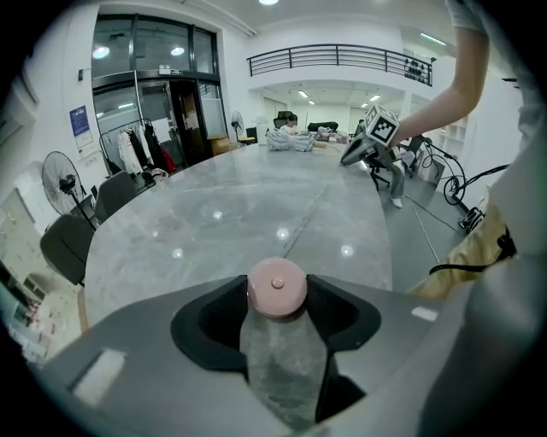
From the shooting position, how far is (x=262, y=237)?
0.523 ft

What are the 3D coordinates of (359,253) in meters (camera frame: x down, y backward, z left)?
(0.045, -0.127, -0.096)

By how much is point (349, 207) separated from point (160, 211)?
1.240 feet

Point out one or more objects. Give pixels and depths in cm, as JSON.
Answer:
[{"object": "small round pink tape measure", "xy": [275, 288], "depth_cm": 9.0}]

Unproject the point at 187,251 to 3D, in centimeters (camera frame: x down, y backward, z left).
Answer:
(4.8, -14.5, 11.4)

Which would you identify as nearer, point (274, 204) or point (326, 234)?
point (326, 234)

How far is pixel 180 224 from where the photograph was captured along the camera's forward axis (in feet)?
0.622

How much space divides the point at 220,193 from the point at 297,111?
20.880 feet

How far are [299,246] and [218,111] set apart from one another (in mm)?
4805

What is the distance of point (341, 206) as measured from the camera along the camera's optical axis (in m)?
0.201

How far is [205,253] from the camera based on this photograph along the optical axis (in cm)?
14.3

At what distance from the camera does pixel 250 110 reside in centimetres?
386.5

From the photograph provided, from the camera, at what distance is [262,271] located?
0.326ft

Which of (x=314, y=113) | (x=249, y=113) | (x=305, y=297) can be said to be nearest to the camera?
(x=305, y=297)

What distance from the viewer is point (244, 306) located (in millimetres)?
83

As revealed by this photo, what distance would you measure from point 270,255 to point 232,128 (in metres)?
4.635

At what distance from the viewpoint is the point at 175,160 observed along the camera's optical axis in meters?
2.536

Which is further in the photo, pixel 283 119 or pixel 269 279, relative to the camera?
pixel 283 119
